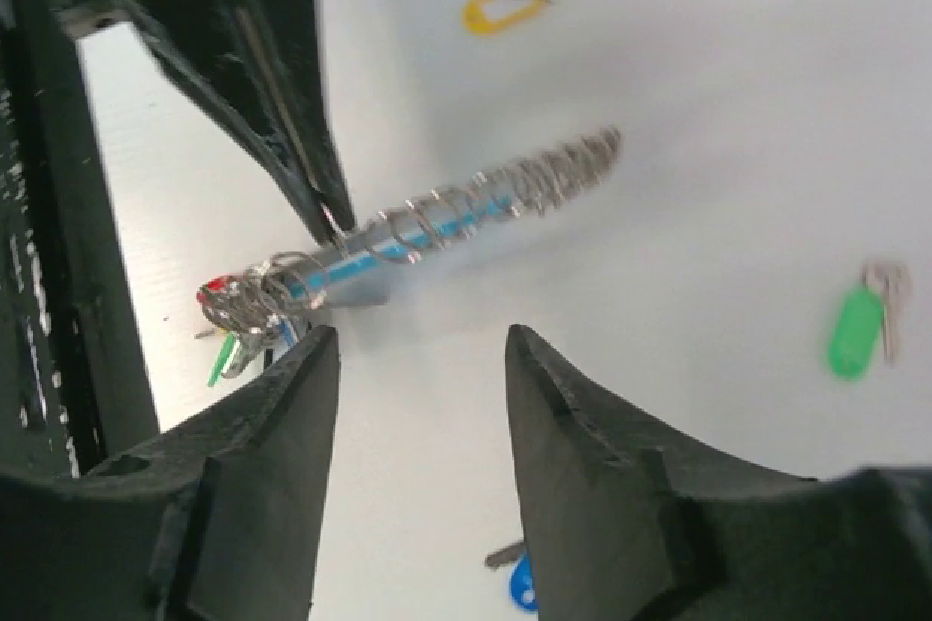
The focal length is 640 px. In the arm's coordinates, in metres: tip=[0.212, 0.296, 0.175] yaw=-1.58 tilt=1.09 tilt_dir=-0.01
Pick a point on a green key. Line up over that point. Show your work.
Green key: pixel (859, 323)
Spot straight below the gripper: (422, 366)
Offset right in the image ~ 0.222 m
Offset up in the image ~ 0.021 m
Image right, in the arm's axes = (cos(yaw), sin(yaw)) = (cos(-1.58), sin(-1.58)) = (-0.009, -1.000)
Image up, in the arm's axes = (-sin(yaw), cos(yaw)) = (1.000, -0.009)
Move = offset right * image right + offset up * image up = 0.222 * (-0.009, -1.000) + 0.021 * (1.000, -0.009) = (0.019, -0.222) m
Goal = tip + move = (0.212, 0.296) + (0.019, -0.222) = (0.231, 0.074) m
Length of the move = sqrt(0.019**2 + (-0.222)**2) = 0.223 m
Lined up to begin with (within 0.02 m)? 0.223 >= 0.02, so no
